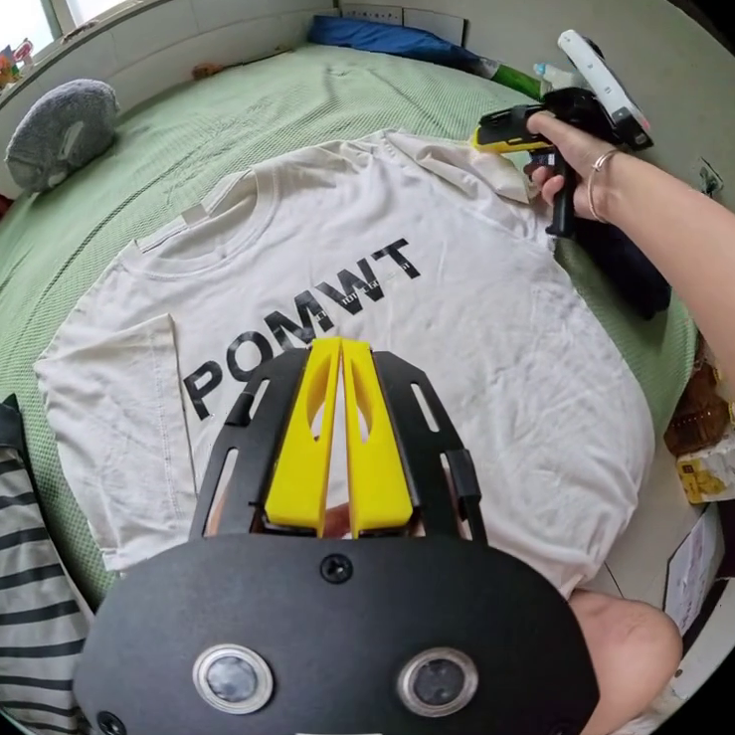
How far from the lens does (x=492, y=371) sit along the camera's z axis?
0.882 ft

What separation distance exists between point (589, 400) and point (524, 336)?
0.108 m

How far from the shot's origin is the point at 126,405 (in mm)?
247

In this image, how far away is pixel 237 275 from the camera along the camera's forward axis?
0.994 ft

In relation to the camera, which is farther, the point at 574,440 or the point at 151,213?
the point at 151,213

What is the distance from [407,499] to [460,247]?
31.5cm

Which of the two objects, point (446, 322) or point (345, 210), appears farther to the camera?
point (345, 210)

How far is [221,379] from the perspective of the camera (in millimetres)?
265

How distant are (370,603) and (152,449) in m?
0.303

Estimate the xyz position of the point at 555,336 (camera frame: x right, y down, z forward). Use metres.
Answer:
(0.217, -0.033, 0.284)

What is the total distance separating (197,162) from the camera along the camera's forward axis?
1.377 ft

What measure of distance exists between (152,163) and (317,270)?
61.1cm

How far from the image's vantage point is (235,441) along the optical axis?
0.075 meters

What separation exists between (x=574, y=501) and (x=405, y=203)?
0.403 meters

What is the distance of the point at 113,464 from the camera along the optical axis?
22.2 centimetres

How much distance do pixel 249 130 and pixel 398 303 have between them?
565mm

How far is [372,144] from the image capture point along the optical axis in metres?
0.367

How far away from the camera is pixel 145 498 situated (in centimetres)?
21.9

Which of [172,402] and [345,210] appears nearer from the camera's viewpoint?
[172,402]

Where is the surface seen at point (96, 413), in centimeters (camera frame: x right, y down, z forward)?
(-32.3, 6.0, 23.6)

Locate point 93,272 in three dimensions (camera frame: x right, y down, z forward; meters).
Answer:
(-0.449, -0.155, 0.305)
